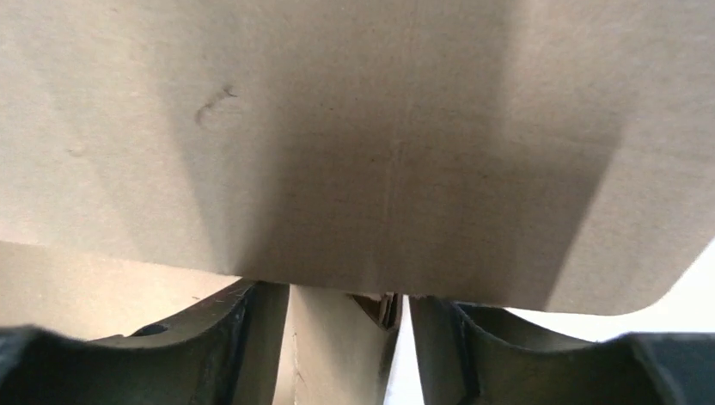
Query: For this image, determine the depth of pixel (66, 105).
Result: Somewhere near 8.0 centimetres.
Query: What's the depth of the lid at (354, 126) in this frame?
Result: About 7.7 centimetres.
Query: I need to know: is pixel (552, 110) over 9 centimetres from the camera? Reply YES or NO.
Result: NO
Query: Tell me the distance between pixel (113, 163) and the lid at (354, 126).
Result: Just about 5.9 centimetres.
